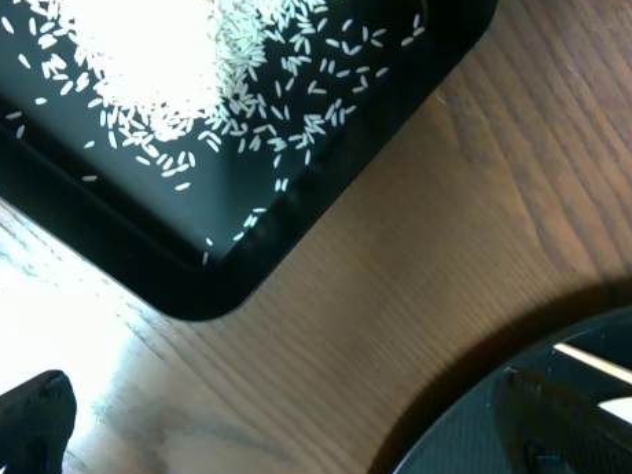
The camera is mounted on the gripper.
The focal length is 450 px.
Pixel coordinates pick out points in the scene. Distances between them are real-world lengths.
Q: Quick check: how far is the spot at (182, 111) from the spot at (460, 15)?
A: 125 mm
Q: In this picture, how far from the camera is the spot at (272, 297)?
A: 226 mm
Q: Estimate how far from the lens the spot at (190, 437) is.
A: 236 mm
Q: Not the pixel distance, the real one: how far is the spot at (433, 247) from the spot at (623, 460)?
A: 177 mm
